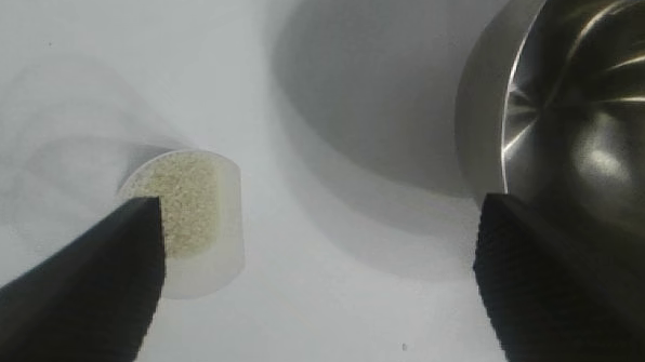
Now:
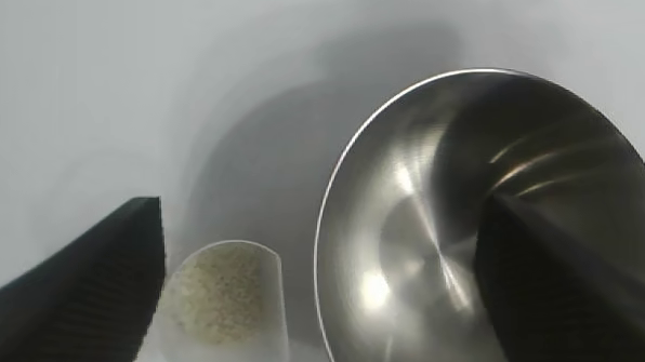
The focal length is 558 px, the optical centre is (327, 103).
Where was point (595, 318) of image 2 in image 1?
on the gripper
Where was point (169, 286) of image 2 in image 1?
[124, 195]
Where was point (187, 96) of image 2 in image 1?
out of view
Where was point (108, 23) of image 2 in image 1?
out of view
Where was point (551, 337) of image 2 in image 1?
on the gripper
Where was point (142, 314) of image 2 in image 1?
on the gripper
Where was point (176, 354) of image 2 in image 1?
hidden
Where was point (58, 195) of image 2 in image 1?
[4, 96]
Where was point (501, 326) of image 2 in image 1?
on the gripper
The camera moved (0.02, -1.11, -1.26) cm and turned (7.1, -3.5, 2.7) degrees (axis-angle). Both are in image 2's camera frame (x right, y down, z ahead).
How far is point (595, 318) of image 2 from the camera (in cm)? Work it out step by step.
In image 1: it moves with the camera, so can't triangulate
Estimated depth ~ 7.6 cm
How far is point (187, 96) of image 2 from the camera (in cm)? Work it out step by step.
In image 1: out of view, so can't triangulate
Estimated depth ~ 37.1 cm
